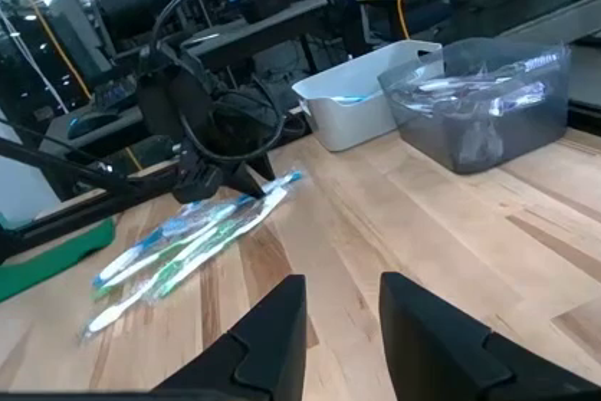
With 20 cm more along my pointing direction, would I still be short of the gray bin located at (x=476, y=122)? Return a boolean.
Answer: True
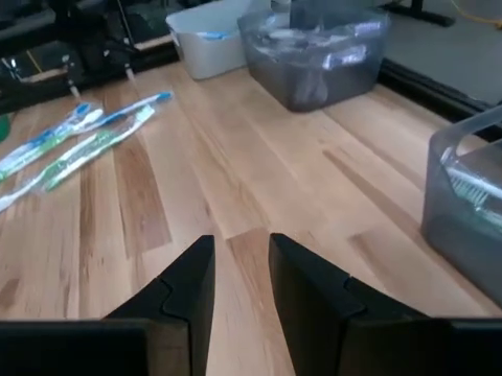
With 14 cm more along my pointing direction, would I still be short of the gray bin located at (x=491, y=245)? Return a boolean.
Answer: False
